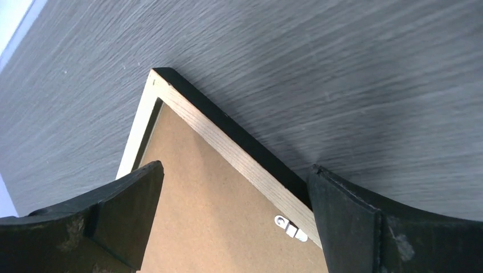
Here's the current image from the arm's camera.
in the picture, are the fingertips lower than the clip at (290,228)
No.
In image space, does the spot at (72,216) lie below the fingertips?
Yes.
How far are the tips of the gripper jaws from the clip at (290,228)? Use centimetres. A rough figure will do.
Something like 6cm.
